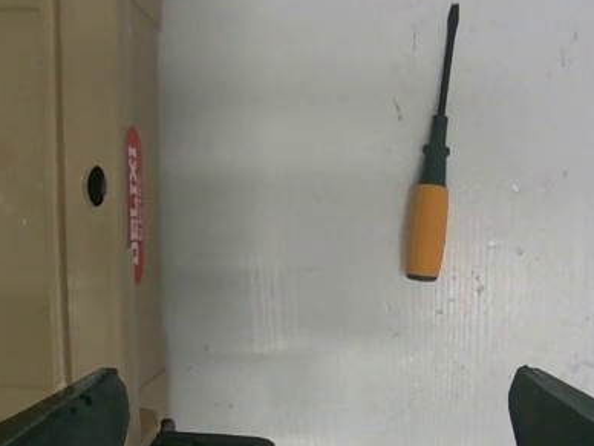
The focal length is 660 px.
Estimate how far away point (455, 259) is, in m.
0.40
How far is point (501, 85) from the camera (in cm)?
38.5
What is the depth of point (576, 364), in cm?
40.1
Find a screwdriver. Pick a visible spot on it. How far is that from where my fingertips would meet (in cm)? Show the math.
Where the fingertips would meet: at (318, 375), depth ≈ 14.9 cm
Screwdriver: at (430, 204), depth ≈ 37.6 cm
Ahead = object depth − fingertip depth = 37.6 − 14.9 = 22.7 cm
Right of the fingertips ≈ 6.2 cm
Down from the fingertips ≈ -7.0 cm
Total distance = √(ahead² + right² + down²) = √(22.7² + 6.2² + (-7.0)²) = 24.6 cm
